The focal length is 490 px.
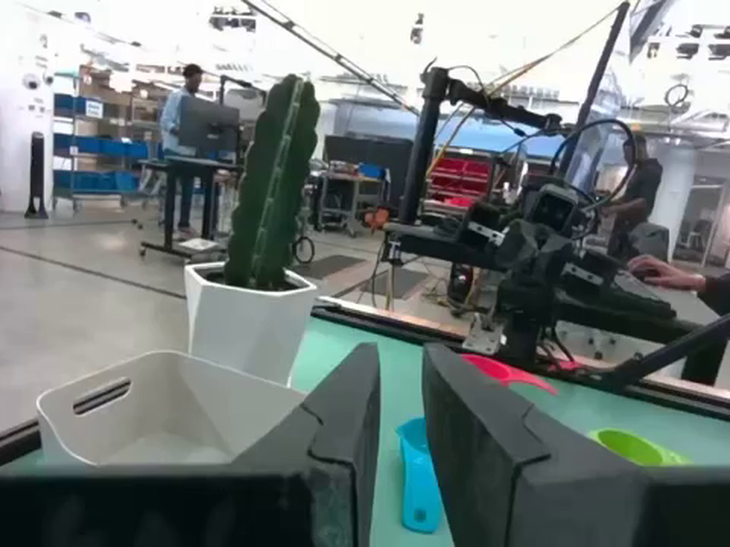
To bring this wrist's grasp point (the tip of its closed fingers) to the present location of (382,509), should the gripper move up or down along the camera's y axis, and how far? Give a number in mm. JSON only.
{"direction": "down", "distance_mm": 174}

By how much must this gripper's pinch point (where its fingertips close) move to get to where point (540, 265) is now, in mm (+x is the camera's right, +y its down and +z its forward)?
(199, -30, 477)

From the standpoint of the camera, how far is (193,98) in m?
4.251

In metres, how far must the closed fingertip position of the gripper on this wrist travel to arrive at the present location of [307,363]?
0.576

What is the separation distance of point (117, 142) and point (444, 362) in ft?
20.377

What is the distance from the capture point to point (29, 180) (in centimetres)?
517.5

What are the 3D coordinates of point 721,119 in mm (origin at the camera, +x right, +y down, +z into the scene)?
(3122, -1352, 4335)

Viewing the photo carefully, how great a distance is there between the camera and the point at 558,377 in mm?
744

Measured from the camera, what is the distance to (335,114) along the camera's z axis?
5192mm

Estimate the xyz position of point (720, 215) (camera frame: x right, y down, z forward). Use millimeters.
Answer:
(3151, -520, 4388)

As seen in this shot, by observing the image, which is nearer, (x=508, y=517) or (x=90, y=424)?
(x=508, y=517)

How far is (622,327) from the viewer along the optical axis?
1.049 meters

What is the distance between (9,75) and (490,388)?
6.333 m

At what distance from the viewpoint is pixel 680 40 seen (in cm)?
428.7

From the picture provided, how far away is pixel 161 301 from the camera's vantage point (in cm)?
341.8

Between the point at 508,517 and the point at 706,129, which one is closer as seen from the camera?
the point at 508,517

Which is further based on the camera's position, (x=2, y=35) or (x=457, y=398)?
(x=2, y=35)

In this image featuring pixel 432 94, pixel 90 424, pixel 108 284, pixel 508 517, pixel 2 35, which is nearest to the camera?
pixel 508 517

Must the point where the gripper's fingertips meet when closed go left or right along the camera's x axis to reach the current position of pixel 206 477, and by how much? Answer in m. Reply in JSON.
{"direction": "left", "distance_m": 0.020}

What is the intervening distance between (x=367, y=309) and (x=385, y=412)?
1.225 feet

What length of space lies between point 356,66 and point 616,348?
4598mm

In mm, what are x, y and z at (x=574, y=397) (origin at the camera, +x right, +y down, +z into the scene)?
(291, 172, 685)

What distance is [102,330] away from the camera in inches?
111.56

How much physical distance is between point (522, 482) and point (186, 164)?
462.8cm

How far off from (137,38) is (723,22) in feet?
18.522

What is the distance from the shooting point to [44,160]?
5.174 m

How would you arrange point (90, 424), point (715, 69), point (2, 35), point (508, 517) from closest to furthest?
point (508, 517)
point (90, 424)
point (715, 69)
point (2, 35)
